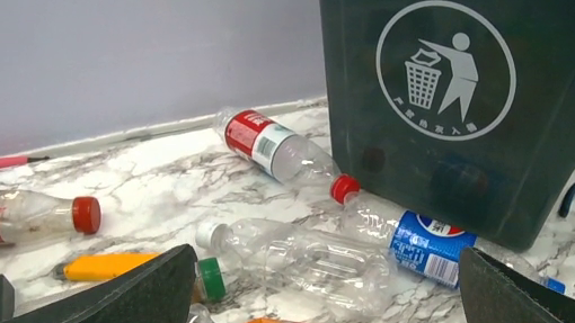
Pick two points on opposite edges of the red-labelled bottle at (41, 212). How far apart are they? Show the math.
Physical size: about 5.1 cm
Edge pixels: (41, 194), (41, 240)
Apparent size = 240 - 194 = 46 px
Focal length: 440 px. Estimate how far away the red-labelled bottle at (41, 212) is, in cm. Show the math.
Distance = focal length * physical size / apparent size = 440 * 5.1 / 46 = 48.8 cm
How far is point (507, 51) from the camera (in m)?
0.345
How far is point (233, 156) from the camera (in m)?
0.613
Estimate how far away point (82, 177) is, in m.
0.574
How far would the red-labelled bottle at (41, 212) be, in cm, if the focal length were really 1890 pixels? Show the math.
Distance = focal length * physical size / apparent size = 1890 * 5.1 / 46 = 209.5 cm
